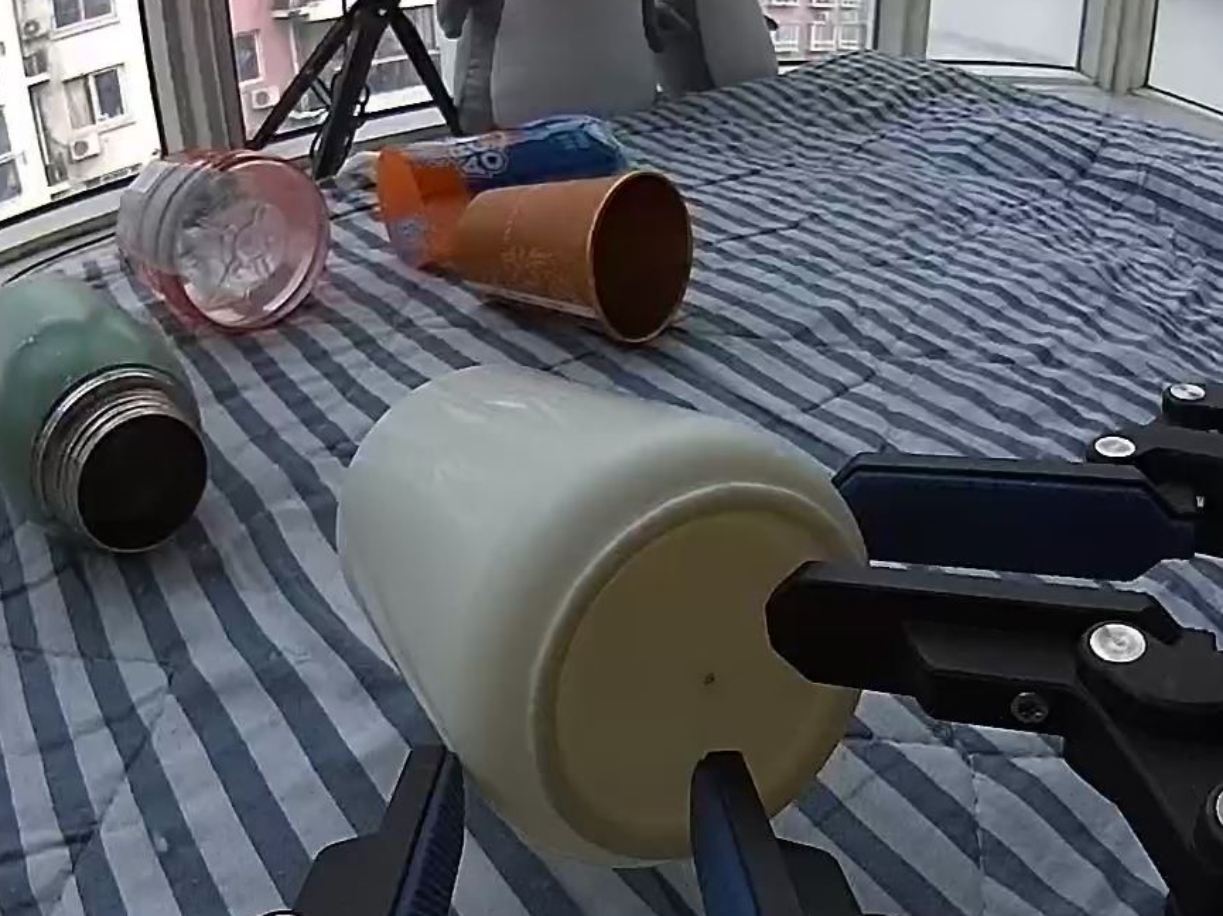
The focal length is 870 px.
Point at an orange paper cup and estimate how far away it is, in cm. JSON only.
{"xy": [591, 228], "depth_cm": 31.1}
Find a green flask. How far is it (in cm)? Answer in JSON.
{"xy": [74, 400], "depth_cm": 22.3}
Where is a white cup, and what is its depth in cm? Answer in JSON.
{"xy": [569, 560], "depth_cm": 10.7}
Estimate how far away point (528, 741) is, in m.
0.107
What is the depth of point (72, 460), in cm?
22.0
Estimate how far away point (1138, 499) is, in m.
0.110
